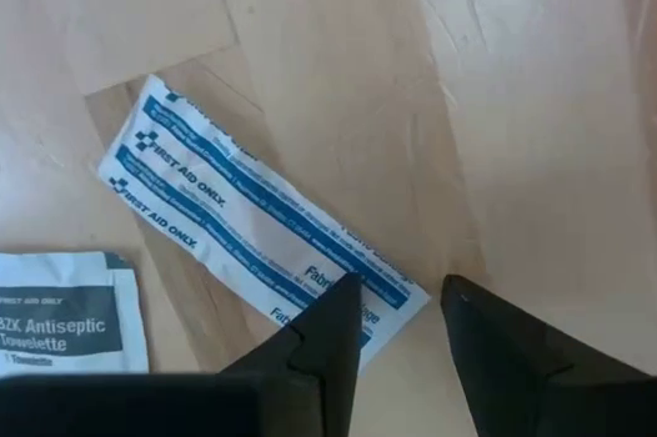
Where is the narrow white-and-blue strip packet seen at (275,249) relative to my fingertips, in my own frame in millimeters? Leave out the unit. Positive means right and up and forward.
-33, +13, -2
